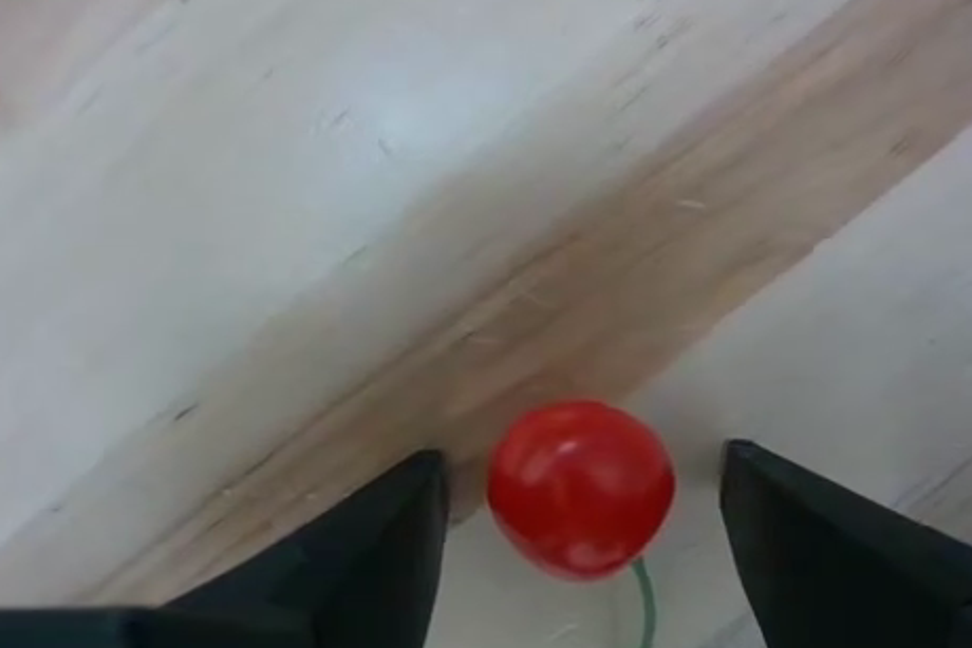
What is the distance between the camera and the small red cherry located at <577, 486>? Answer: 93 millimetres
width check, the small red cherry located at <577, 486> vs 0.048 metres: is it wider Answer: no
